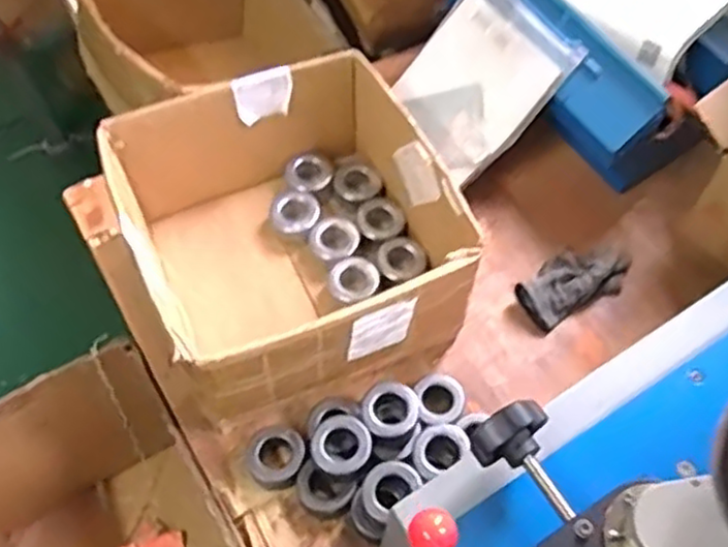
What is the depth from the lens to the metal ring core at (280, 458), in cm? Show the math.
Edges: (276, 426), (276, 489)
Real size across the view ~ 6.7 cm
Size in the image = 489 - 426 = 63 px
Focal length ~ 720 px
Depth = focal length * real size / size in the image = 720 * 6.7 / 63 = 76.6 cm
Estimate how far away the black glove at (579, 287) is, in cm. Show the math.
Edges: (523, 311), (623, 254)
Real size across the view ~ 14.6 cm
Size in the image = sqrt((623 - 523)**2 + (311 - 254)**2) = 115 px
Depth = focal length * real size / size in the image = 720 * 14.6 / 115 = 91.4 cm
